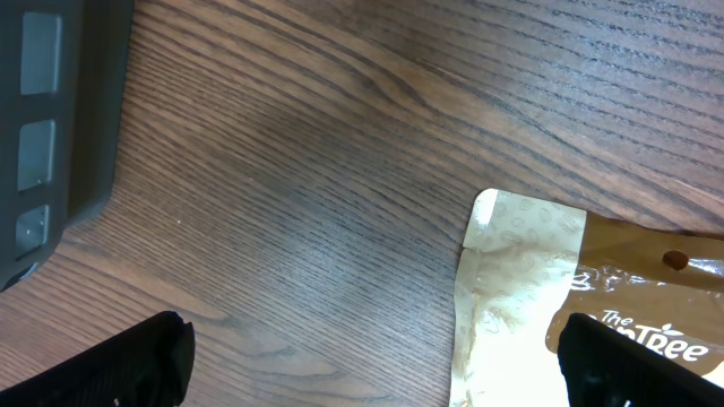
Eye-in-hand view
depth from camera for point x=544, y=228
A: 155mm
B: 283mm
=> A
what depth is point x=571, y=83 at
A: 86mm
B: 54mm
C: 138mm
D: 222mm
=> C
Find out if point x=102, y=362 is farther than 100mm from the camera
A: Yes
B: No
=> B
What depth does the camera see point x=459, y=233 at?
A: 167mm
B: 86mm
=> A
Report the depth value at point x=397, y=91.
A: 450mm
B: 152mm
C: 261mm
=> B
